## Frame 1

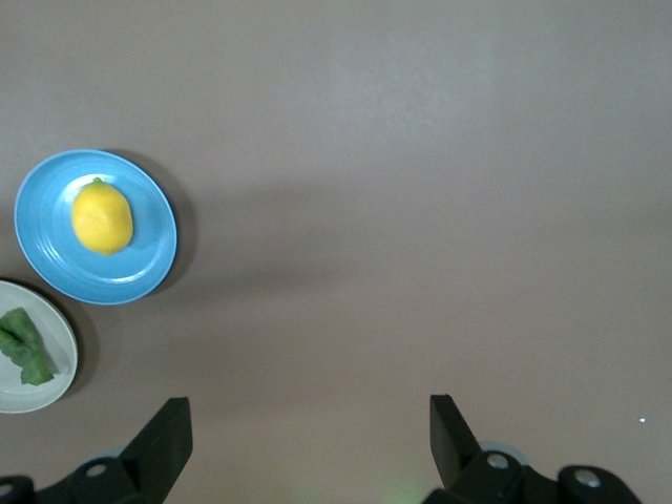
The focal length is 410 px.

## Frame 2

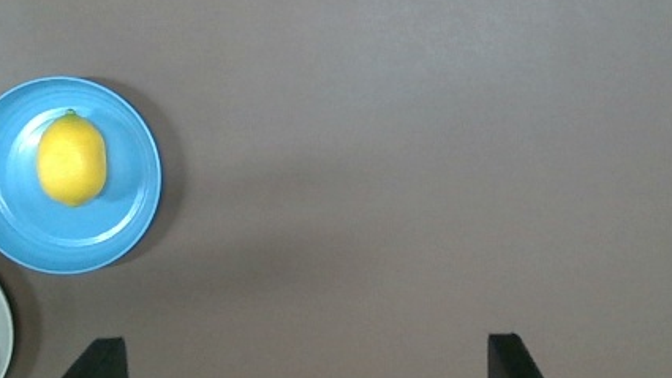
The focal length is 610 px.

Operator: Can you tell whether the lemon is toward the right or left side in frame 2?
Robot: Left.
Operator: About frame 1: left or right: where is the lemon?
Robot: Left.
